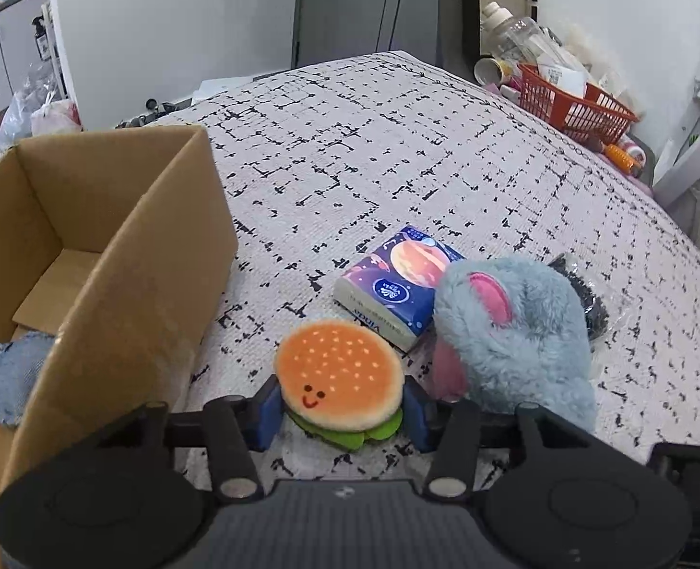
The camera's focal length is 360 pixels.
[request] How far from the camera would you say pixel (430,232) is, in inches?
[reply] Roughly 9.6 inches from the viewpoint.
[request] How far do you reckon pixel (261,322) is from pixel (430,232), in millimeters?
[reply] Around 131 millimeters.
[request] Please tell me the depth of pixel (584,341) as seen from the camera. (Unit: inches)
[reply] 4.9 inches.
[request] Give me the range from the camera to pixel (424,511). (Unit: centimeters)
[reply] Its depth is about 5.2 centimeters.
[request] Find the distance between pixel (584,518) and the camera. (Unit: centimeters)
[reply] It's about 4.2 centimeters away.
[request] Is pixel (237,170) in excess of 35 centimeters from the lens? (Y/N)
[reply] N.
